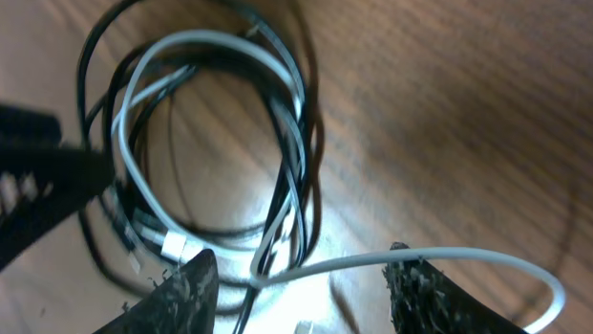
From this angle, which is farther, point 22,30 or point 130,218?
point 22,30

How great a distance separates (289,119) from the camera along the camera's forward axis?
0.534ft

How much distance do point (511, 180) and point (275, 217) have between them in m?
0.113

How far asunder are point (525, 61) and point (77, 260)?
30.8 centimetres

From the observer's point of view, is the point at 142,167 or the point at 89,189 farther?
the point at 142,167

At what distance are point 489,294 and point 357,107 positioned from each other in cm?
10.6

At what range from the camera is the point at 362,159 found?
156 millimetres

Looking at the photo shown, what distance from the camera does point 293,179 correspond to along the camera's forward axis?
6.36 inches

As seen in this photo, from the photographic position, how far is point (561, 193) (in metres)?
0.129

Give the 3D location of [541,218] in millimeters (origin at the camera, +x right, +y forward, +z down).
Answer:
(105, 132, 22)

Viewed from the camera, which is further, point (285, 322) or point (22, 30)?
point (22, 30)

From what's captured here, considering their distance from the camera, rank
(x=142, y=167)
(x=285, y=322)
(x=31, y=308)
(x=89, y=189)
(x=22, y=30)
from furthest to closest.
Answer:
(x=31, y=308)
(x=22, y=30)
(x=142, y=167)
(x=285, y=322)
(x=89, y=189)

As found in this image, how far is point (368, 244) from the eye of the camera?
0.158m

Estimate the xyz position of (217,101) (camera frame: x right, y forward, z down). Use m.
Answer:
(-0.046, 0.181, -0.038)

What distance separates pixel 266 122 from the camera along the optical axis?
0.172m

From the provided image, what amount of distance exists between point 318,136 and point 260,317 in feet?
0.368

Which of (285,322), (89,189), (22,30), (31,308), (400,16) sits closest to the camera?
(89,189)

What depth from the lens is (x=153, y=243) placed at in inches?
8.13

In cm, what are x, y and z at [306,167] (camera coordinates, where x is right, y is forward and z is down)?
(0.5, 16.2, 0.0)

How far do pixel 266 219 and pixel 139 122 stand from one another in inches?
4.27

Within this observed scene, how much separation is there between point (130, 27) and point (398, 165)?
0.616ft

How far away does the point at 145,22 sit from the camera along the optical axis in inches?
7.67

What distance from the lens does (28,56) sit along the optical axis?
0.772 ft
